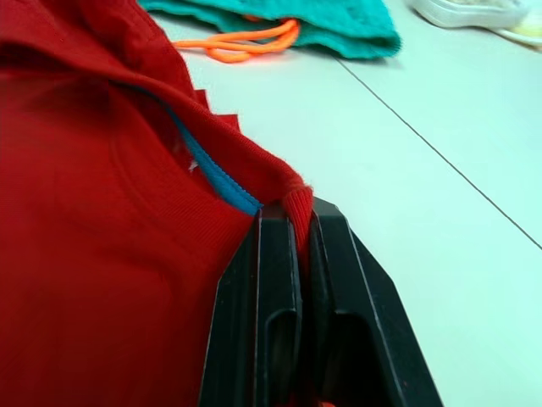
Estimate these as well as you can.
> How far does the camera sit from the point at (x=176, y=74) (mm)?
138
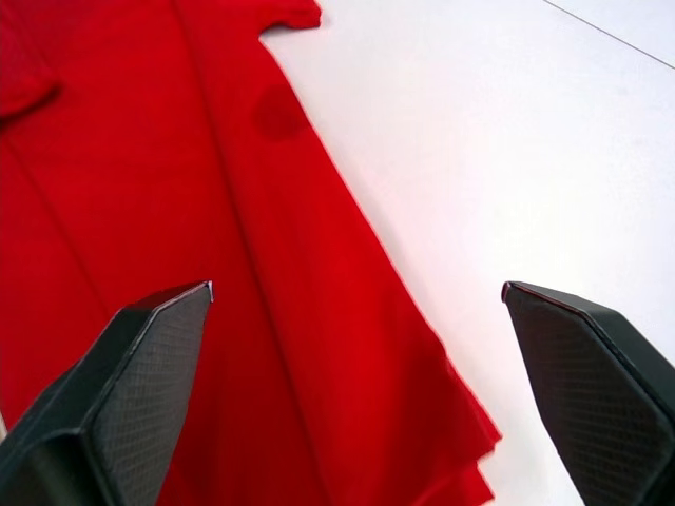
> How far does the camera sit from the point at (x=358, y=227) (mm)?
171
